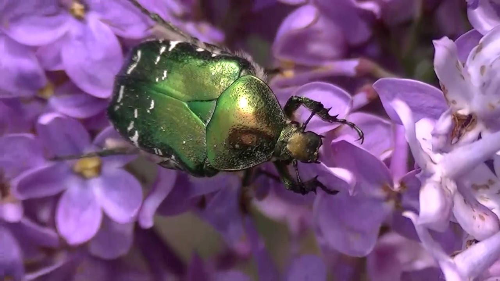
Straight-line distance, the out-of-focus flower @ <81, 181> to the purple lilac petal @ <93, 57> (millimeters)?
11 millimeters
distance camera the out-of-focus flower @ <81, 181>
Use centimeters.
7 centimeters
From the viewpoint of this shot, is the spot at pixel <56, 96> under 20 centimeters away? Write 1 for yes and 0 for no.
1
